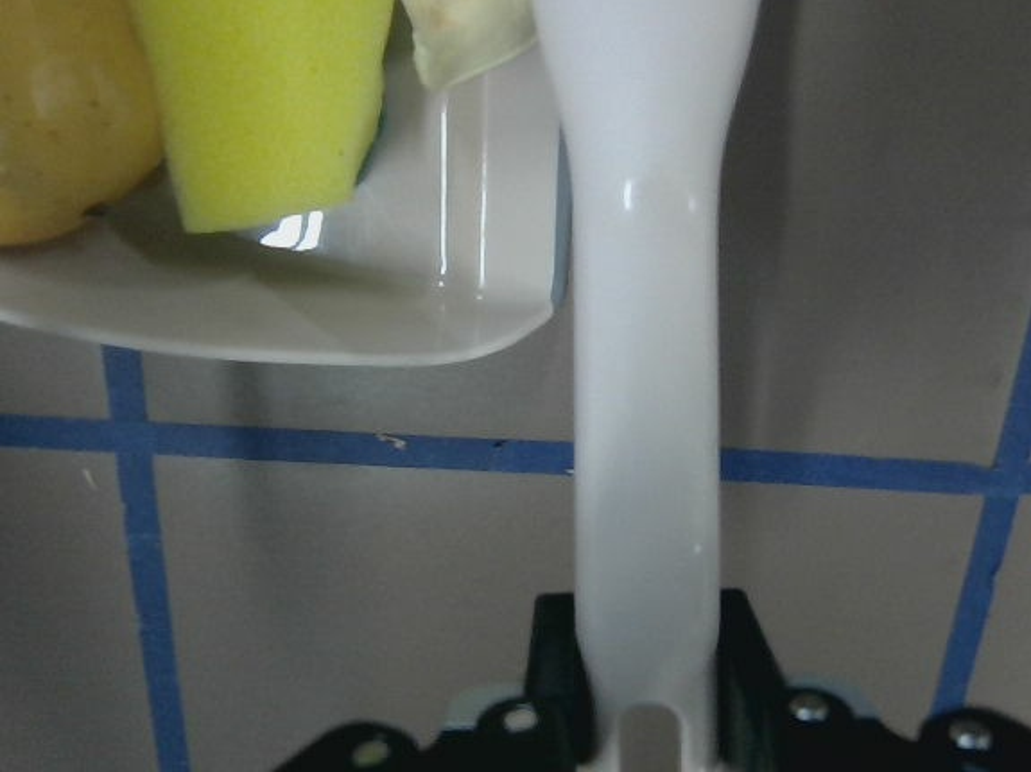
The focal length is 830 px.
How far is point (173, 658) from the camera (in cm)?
24.6
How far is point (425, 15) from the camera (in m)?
0.178
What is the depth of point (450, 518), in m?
0.231
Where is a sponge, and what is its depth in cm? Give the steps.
Location: (260, 9)
Edge pixels: (156, 83), (384, 44)
Size in pixels = sqrt((384 - 156)**2 + (83 - 44)**2) = 231 px
Physical size ~ 4.7 cm
Depth = focal length * physical size / size in pixels = 830 * 4.7 / 231 = 16.9 cm
